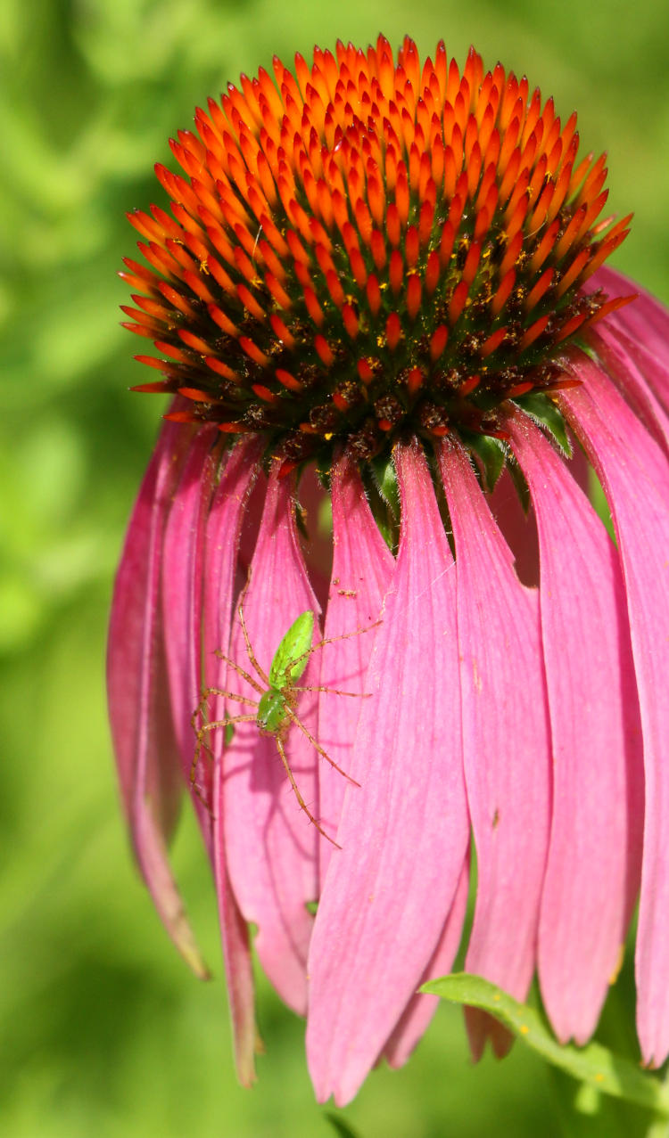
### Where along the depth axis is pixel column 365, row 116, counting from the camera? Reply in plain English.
About 0.126 m.

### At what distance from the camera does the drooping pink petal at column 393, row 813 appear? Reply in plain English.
Maybe 0.111 m.

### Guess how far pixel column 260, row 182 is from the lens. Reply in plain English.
The camera is 0.126 m from pixel column 260, row 182.

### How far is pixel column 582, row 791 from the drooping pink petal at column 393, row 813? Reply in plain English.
Best guess: 0.012 m.

